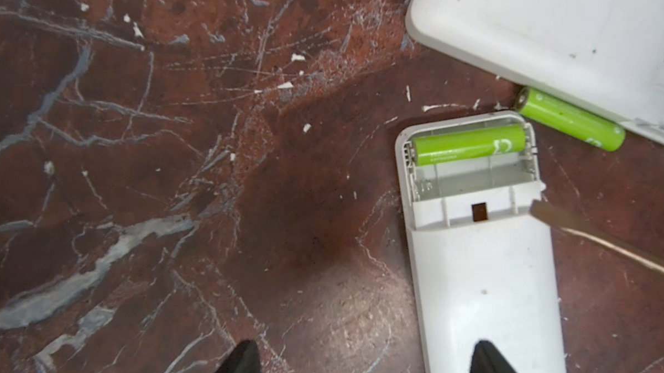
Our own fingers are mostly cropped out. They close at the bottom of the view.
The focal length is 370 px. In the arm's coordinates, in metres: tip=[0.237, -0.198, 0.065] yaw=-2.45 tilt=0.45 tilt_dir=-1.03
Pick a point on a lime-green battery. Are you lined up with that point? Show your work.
Lime-green battery: pixel (539, 106)
Spot straight below the gripper: (352, 281)
Error right in the image ≈ 0.072 m
Error up in the image ≈ 0.066 m
Image right, in the arm's axes = (cos(yaw), sin(yaw)) = (cos(-2.45), sin(-2.45)) = (-0.770, -0.638)
Image up, in the arm's axes = (-sin(yaw), cos(yaw)) = (0.638, -0.770)
Move = error right * image right + error up * image up = 0.072 * (-0.770, -0.638) + 0.066 * (0.638, -0.770) = (-0.013, -0.097) m
Goal = tip + move = (0.237, -0.198) + (-0.013, -0.097) = (0.224, -0.295) m
Length of the move = sqrt((-0.013)^2 + (-0.097)^2) = 0.098 m
Lined up (within 0.02 m)? 0.098 >= 0.02, so no
